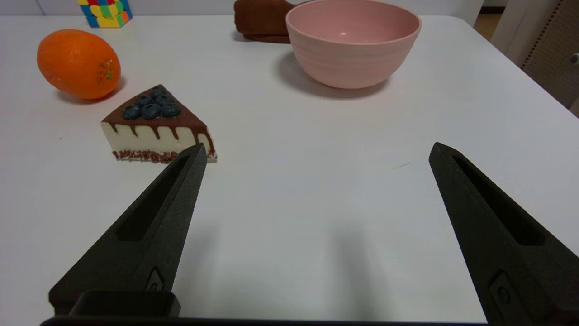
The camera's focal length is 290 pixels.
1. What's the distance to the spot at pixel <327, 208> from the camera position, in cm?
Somewhere near 22.9 cm.
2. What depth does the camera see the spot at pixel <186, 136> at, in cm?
Somewhere near 24.2 cm.
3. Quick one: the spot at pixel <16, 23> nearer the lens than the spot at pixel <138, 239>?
No.
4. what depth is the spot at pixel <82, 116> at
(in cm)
The camera is 32.5 cm from the spot at pixel <82, 116>.
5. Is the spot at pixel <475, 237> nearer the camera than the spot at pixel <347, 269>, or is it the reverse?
The spot at pixel <475, 237> is closer.
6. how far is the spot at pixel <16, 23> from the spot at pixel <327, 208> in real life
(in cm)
Roughly 70.3 cm in a straight line.
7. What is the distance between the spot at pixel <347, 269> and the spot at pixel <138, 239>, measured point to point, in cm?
I'd say 14.5 cm.
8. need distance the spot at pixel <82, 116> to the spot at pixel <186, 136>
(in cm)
Roughly 17.2 cm in a straight line.
